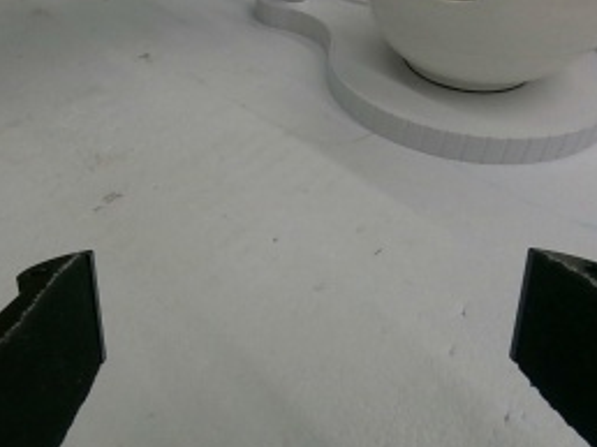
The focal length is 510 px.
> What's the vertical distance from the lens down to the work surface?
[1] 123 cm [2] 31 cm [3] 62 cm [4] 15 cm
[4] 15 cm
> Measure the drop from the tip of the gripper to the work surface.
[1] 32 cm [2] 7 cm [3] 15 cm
[2] 7 cm
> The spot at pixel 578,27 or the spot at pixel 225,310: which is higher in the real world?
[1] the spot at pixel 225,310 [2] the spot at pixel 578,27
[2] the spot at pixel 578,27
